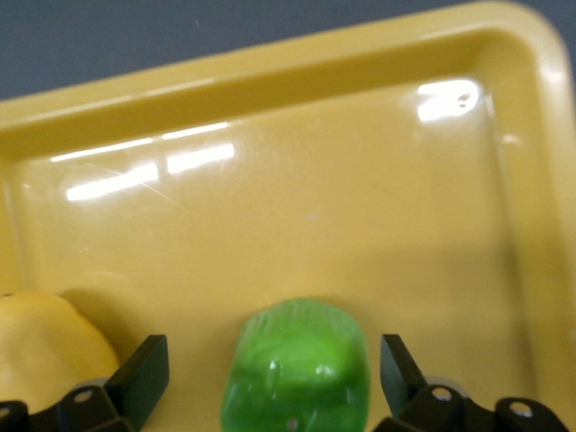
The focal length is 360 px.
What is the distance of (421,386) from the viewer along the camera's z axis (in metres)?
0.111

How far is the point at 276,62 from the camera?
0.184 m

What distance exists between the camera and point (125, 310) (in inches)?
8.46

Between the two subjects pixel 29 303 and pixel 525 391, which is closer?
pixel 29 303

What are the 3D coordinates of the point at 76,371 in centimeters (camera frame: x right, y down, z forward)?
(-9.7, 7.1, 16.4)

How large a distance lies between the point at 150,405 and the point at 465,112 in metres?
0.207

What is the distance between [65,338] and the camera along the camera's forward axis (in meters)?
0.170

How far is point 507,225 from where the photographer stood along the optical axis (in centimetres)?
19.8

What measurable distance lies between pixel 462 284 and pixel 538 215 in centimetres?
5.3

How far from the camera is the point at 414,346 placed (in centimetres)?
20.3

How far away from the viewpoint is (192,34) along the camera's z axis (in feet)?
0.698

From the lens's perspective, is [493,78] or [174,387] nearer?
[493,78]

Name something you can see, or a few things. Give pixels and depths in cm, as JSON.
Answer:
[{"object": "apple", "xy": [298, 373], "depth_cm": 14.5}]

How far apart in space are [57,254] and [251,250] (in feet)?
0.391

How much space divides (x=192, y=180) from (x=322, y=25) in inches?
4.51

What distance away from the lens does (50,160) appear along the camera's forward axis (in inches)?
8.64

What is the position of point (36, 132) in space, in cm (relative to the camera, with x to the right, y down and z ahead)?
(-13.8, -4.6, 19.9)
